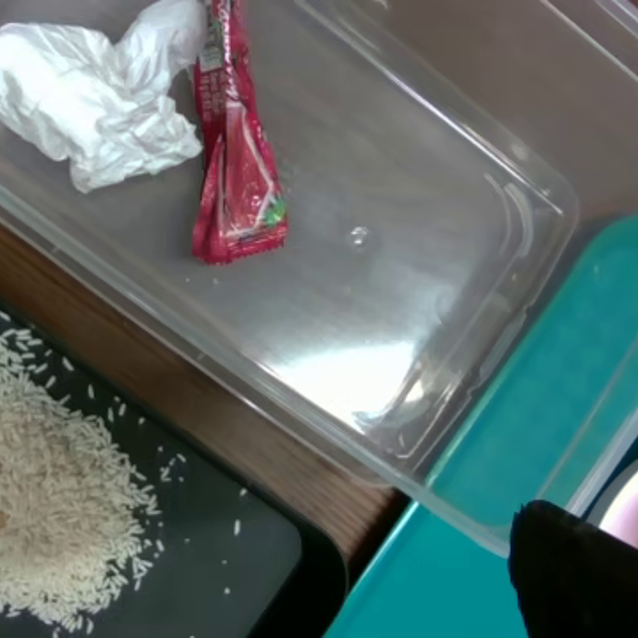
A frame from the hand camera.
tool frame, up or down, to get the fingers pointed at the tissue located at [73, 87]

up

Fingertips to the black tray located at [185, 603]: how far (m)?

0.204m

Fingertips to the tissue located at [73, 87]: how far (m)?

0.186m

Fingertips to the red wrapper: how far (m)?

0.179m

